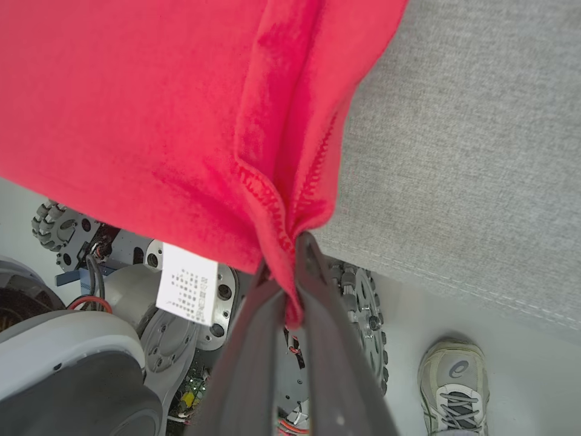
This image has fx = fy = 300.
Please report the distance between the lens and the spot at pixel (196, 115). 15.6 cm or so.
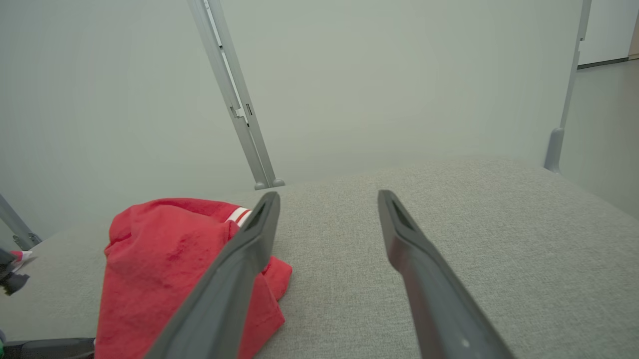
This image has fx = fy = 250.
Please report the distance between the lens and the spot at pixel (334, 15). 64.6 cm or so.
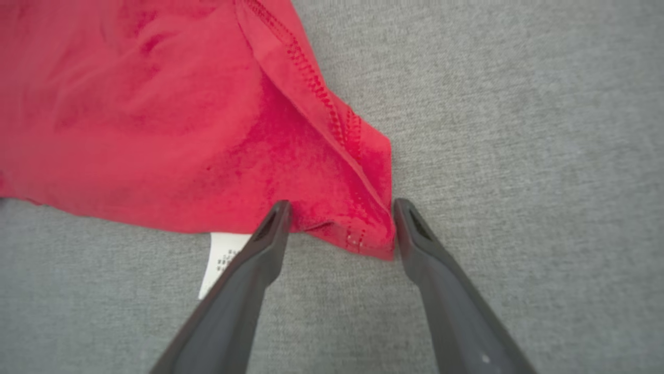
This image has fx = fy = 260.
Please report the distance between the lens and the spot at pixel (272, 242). 8.3 cm or so.
